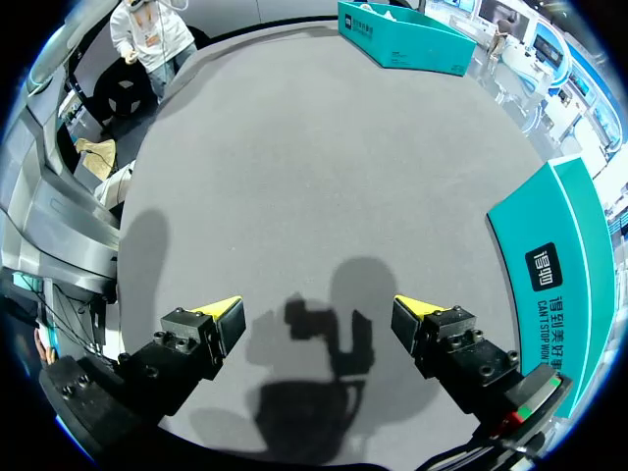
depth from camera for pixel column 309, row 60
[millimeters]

408 millimeters

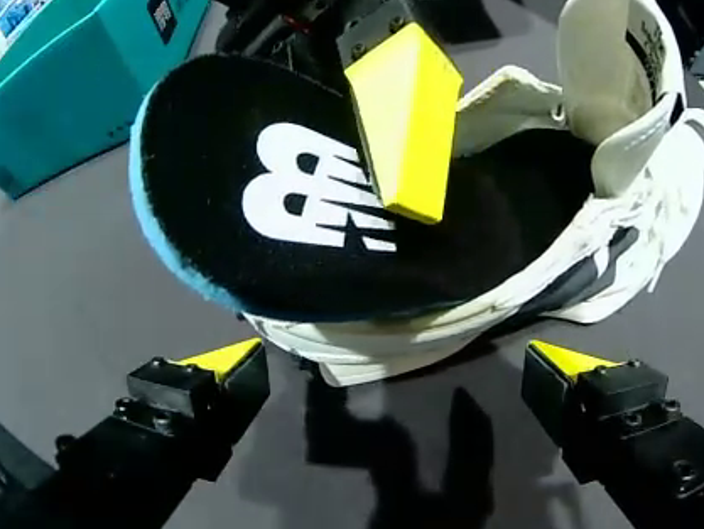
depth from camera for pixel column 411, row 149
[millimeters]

69 millimeters

